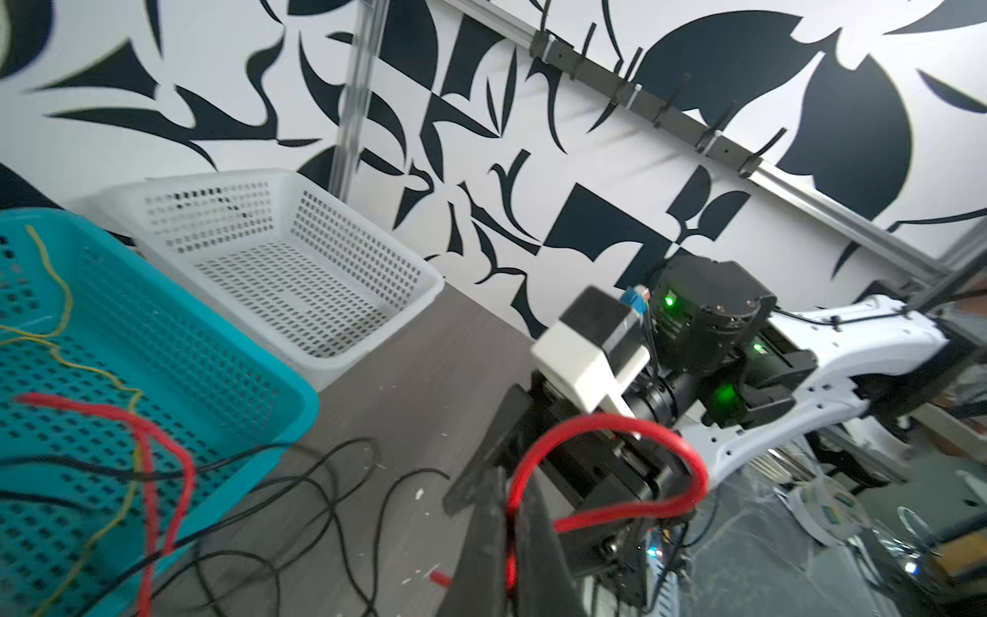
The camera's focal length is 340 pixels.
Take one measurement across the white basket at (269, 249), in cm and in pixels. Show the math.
Physical size ~ 35.5 cm
Opposite edges: (176, 177), (387, 338)
Size in the image = sqrt((387 - 176)**2 + (338 - 177)**2) = 265 px
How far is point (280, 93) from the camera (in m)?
0.578
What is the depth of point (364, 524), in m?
0.362
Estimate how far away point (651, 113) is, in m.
0.542
